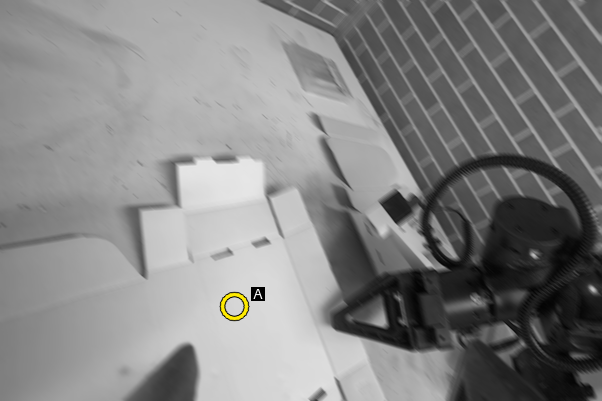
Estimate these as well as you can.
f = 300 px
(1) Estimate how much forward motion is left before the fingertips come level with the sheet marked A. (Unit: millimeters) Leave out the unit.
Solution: 138
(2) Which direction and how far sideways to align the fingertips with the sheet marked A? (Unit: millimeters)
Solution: left by 81
